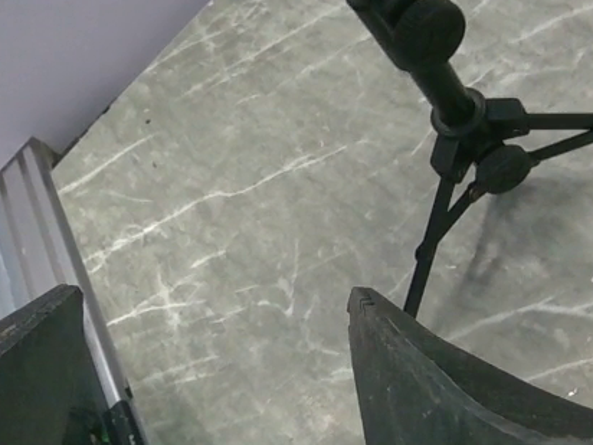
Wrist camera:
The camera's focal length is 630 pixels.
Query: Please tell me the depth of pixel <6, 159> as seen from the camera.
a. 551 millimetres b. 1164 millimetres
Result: a.
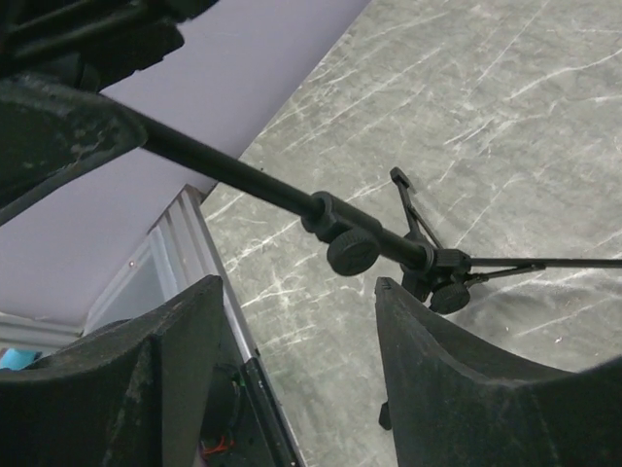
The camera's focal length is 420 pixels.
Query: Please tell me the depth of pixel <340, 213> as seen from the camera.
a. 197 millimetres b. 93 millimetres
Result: a.
